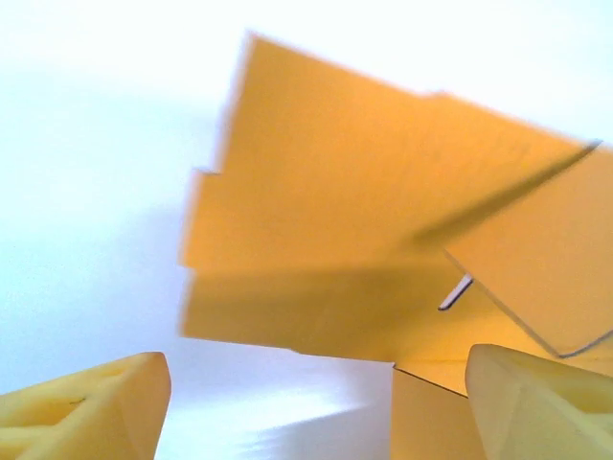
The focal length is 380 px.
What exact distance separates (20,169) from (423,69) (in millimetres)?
272

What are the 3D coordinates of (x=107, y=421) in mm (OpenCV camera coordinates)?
(-36, 35, 69)

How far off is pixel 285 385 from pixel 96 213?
13.0cm

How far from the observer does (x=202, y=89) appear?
23.5cm

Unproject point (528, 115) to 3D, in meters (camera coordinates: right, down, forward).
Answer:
(0.176, -0.090, 0.292)

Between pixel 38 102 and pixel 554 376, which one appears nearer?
pixel 554 376

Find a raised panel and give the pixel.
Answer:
(335, 192)

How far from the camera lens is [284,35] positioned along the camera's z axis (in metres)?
0.267

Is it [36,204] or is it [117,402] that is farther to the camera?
[36,204]

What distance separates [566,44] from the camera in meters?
0.338

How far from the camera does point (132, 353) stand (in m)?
0.173

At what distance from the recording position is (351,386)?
0.188 meters

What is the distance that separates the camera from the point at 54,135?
0.665 feet

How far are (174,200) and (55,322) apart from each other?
8.0 centimetres

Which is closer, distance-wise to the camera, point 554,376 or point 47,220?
point 554,376

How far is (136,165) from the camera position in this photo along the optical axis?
0.207 meters

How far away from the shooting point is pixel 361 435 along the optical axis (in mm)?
180

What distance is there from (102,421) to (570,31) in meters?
0.457
